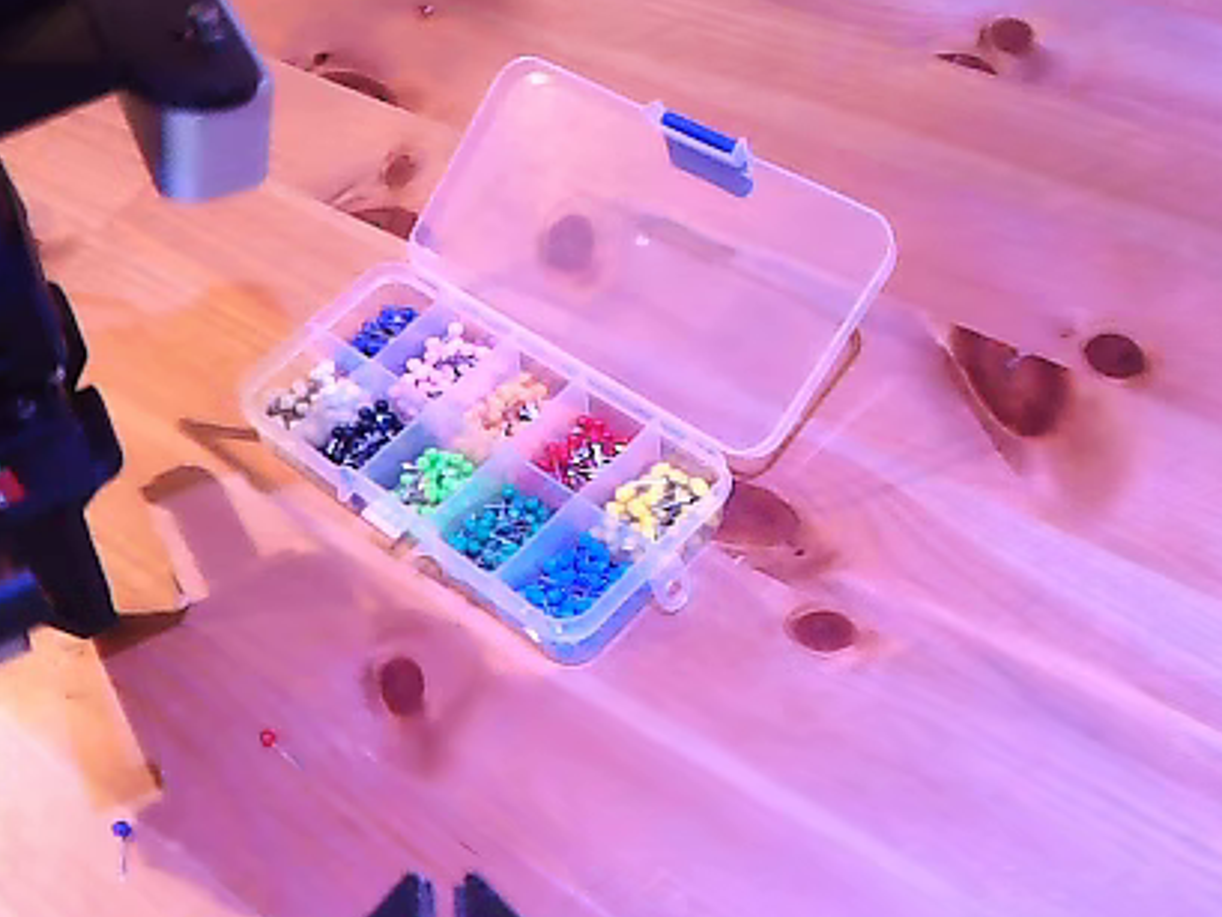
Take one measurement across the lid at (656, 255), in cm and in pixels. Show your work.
Physical size: about 12.2 cm
Endpoints: (457, 148), (838, 354)
Size in pixels = sqrt((838 - 457)^2 + (354 - 148)^2) = 433 px
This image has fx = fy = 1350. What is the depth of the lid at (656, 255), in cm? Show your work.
Distance from the camera = focal length * physical size / size in pixels = 1350 * 12.2 / 433 = 38.0 cm
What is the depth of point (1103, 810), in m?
0.286
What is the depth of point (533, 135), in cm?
38.7
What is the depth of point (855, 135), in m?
0.402
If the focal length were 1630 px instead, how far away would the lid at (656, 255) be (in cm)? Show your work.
Distance from the camera = focal length * physical size / size in pixels = 1630 * 12.2 / 433 = 45.9 cm
